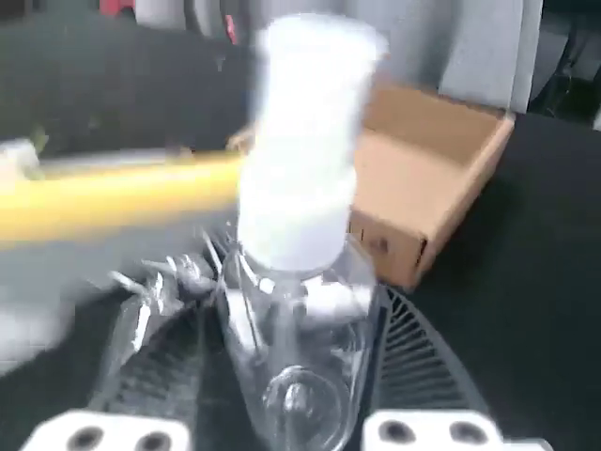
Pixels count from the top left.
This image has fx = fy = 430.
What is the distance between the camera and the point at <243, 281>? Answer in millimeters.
102 mm.
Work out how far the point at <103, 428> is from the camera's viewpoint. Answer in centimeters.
7.5 cm.
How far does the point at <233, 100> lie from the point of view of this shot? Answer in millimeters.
404 mm.
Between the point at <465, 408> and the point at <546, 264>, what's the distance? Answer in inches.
9.0 in.
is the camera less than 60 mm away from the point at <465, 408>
No.
